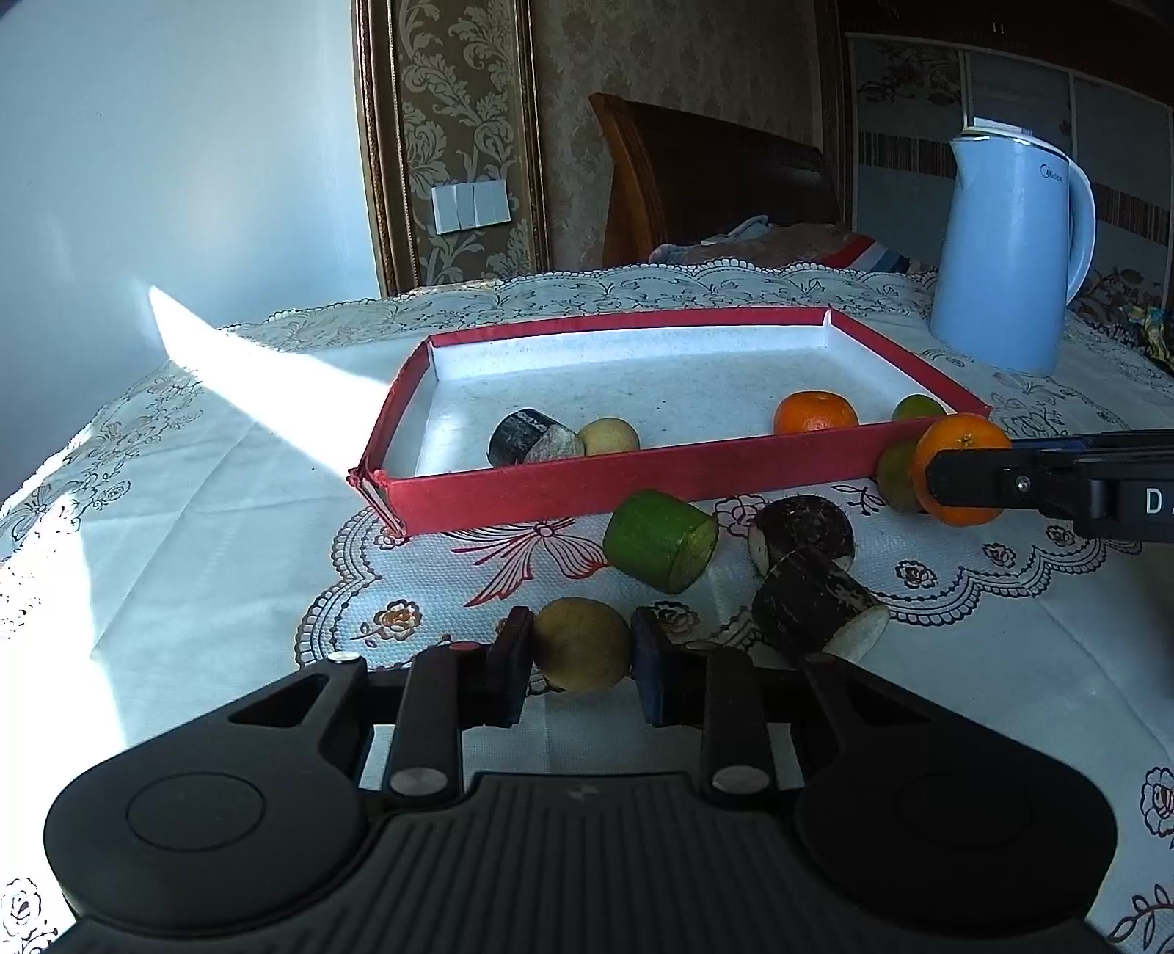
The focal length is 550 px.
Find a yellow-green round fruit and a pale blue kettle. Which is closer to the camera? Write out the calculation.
Yellow-green round fruit: pixel (580, 637), depth ~ 13.7 cm
Pale blue kettle: pixel (1009, 260), depth ~ 34.8 cm
Comparison: 13.7 < 34.8
Closer: yellow-green round fruit
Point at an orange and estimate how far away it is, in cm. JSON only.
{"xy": [800, 412], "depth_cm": 24.5}
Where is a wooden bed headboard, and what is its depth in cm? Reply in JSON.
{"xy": [690, 177], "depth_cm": 128.9}
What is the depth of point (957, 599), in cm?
17.7
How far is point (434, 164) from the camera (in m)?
0.813
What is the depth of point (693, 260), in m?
1.146
